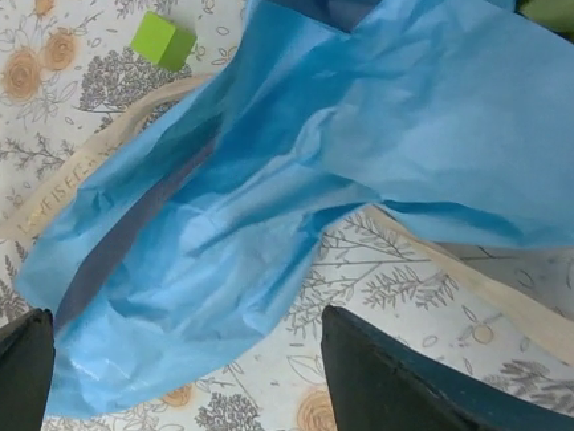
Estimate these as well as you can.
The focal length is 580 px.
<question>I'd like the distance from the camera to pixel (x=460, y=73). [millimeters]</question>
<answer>~219 mm</answer>
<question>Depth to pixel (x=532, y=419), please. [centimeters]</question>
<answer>~8.0 cm</answer>
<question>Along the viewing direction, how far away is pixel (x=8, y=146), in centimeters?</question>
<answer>~41.5 cm</answer>
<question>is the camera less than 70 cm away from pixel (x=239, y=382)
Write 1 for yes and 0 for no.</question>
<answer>1</answer>
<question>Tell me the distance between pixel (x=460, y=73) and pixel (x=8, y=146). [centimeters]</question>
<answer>~33.6 cm</answer>
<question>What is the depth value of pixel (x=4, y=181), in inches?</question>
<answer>~16.4 in</answer>
